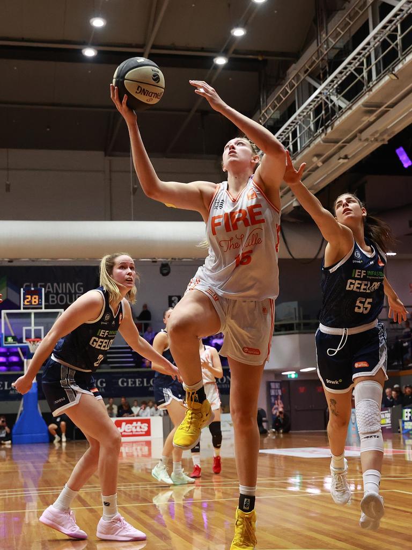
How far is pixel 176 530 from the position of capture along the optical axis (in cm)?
429

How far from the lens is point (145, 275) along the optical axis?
79.4 ft

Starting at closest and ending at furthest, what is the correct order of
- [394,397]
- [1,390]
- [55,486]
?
[55,486] < [394,397] < [1,390]

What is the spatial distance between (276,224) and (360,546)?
1.85 meters

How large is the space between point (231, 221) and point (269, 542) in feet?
6.29

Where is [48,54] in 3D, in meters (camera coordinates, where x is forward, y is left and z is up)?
(16.66, 4.17, 5.83)

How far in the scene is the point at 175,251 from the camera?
55.0ft

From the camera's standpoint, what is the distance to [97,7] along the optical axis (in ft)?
45.4

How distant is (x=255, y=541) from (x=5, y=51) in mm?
16242

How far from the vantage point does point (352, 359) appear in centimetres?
417

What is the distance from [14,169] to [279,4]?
41.9 ft

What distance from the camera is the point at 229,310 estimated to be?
332 cm

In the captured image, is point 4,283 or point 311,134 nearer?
point 311,134

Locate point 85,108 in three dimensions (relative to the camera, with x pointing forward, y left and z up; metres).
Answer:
(19.81, 3.81, 5.23)

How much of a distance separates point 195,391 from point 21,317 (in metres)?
18.1

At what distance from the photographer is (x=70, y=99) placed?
19.5 m

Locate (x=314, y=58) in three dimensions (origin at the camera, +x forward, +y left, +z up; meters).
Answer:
(13.63, -2.34, 4.68)

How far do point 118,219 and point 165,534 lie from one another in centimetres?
2020

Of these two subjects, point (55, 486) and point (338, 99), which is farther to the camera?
point (338, 99)

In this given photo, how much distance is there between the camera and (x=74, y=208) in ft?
77.4

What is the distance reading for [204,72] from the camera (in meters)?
17.9

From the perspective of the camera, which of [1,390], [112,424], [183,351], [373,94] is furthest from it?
[1,390]

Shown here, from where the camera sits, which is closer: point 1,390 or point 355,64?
point 355,64
